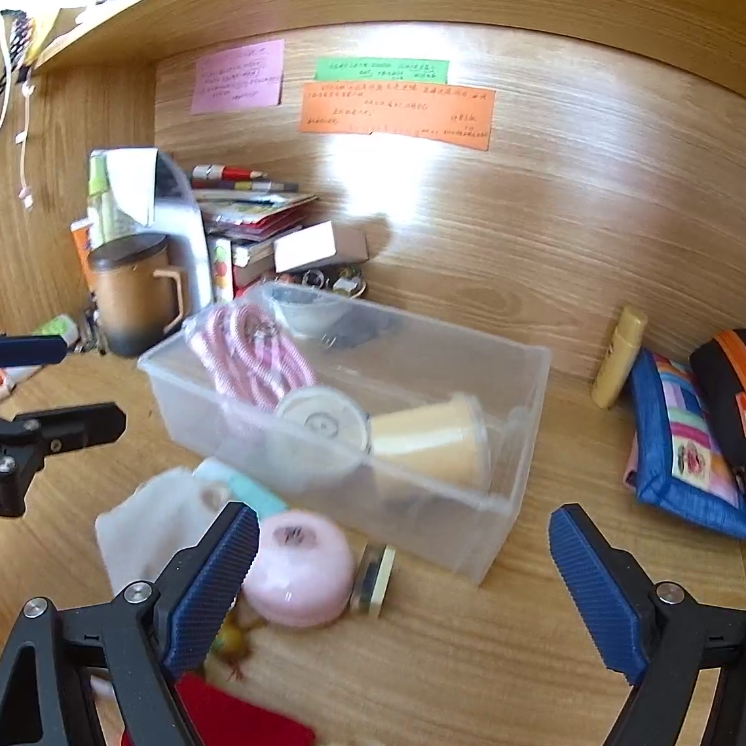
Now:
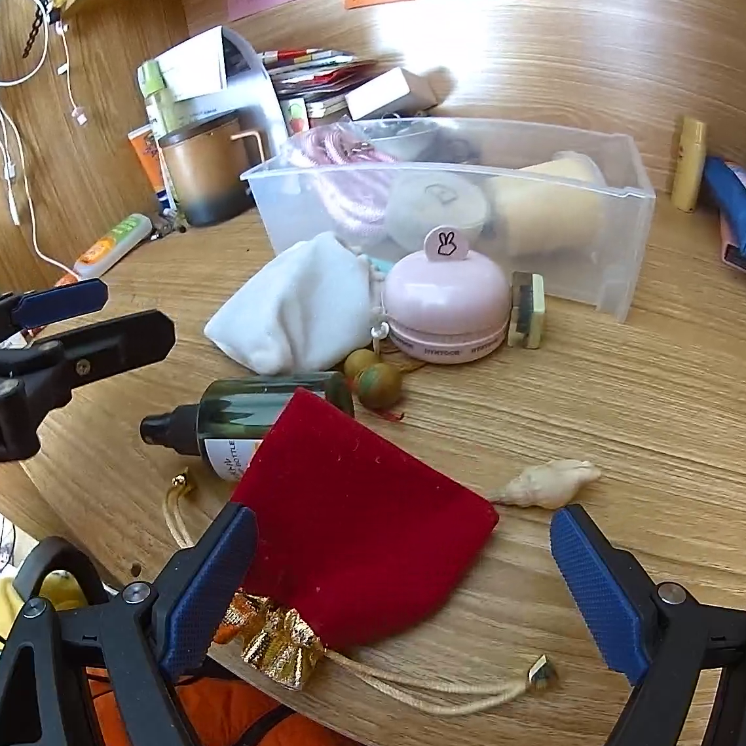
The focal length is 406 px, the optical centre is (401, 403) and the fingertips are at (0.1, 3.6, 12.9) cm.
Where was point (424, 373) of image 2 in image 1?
[270, 630]
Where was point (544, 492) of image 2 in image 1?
out of view
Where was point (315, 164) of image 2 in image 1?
[211, 355]
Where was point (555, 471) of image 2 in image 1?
out of view
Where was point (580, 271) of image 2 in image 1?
[442, 534]
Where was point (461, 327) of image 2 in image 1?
[300, 609]
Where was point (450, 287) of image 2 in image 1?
[294, 574]
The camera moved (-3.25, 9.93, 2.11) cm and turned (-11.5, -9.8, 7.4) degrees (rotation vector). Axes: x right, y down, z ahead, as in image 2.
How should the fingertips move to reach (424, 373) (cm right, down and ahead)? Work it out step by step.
Match in image 1: (270, 630)
Lens distortion: too large to triangulate
Depth by eye ≈ 19.0 cm
Right of the camera = (x - centre x) × depth / focal length = (424 - 401) × 19.0 / 406 = 1.1 cm
Down from the camera = (y - centre y) × depth / focal length = (373 - 403) × 19.0 / 406 = -1.4 cm
Offset = (right, down, depth) - fingertips = (1.1, -1.4, 19.0) - (0.1, 3.6, 12.9) = (1.0, -5.0, 6.1) cm
If I closed now, would that point be between the fingertips? no
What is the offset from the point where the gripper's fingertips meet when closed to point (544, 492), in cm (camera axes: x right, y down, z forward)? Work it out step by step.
Match in image 1: out of view, so can't triangulate
Depth by eye ≈ 13.0 cm
Right of the camera ≈ 4.9 cm
Down from the camera ≈ 3.0 cm
Offset = (right, down, depth) - fingertips = (4.9, 3.0, 13.0) - (0.1, 3.6, 12.9) = (4.8, -0.6, 0.1) cm
If I closed now, would that point be between the fingertips? maybe
